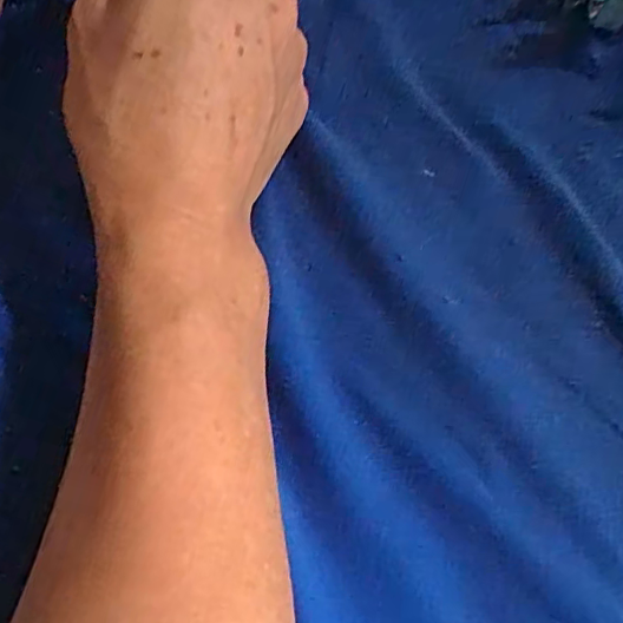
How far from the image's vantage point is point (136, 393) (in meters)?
0.178

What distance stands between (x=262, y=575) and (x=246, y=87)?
14.6cm

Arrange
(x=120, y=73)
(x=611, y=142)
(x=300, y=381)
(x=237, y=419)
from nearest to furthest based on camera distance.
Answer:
(x=237, y=419)
(x=120, y=73)
(x=300, y=381)
(x=611, y=142)

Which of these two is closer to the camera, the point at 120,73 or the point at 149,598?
the point at 149,598

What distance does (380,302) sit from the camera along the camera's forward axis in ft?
0.810

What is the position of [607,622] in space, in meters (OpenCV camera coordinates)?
(0.087, 0.093, 0.210)

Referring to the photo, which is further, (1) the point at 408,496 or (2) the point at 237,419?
(1) the point at 408,496

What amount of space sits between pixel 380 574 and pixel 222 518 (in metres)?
0.070

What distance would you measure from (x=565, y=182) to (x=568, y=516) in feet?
0.421

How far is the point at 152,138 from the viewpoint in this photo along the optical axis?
202mm

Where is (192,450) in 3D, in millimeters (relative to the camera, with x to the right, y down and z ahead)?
(-30, 35, 172)

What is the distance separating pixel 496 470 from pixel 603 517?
3.6cm

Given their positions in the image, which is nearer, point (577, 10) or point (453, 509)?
point (453, 509)

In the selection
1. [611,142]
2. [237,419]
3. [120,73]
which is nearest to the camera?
[237,419]

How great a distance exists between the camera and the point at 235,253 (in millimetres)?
213

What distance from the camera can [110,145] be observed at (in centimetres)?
20.5

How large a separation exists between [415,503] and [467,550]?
0.068 ft

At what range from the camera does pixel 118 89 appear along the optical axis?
0.207 metres

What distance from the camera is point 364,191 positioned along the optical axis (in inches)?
10.58

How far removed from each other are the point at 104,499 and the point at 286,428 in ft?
0.267

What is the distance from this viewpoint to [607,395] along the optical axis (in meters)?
0.241

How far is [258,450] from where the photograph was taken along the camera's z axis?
189 mm

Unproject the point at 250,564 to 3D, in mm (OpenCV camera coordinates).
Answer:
(-15, 63, 168)
